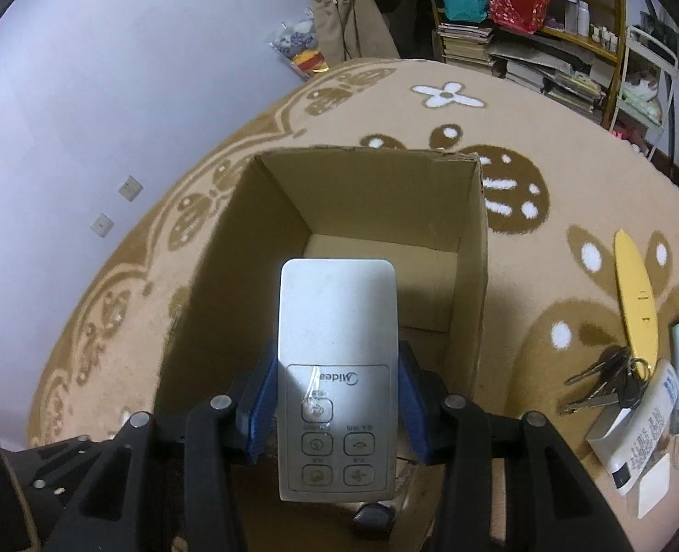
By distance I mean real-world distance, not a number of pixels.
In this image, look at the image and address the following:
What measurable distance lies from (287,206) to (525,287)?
0.662 feet

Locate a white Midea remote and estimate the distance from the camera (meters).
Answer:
[338,338], 0.108 meters

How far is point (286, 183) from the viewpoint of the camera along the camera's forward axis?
0.644 ft

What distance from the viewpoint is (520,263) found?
0.20 metres

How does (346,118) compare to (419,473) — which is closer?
(419,473)

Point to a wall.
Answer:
(109, 85)

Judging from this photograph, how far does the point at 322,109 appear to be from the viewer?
1.271ft

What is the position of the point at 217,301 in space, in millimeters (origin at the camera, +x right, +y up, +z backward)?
(-75, -16, -161)

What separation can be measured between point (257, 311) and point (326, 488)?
13.8cm

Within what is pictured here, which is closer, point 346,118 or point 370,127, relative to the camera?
point 370,127

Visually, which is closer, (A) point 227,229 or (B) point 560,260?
(A) point 227,229

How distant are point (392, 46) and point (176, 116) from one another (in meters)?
0.89

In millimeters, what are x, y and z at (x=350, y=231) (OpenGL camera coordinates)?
(9, 38, -241)

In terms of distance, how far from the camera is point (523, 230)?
8.25 inches

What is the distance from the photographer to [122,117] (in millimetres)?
708

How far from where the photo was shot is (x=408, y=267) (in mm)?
226

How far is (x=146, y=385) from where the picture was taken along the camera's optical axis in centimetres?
24.8

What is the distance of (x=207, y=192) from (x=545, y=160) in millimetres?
446

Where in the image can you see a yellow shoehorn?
(634,292)

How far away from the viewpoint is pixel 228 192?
1.142 ft

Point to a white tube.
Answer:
[641, 434]
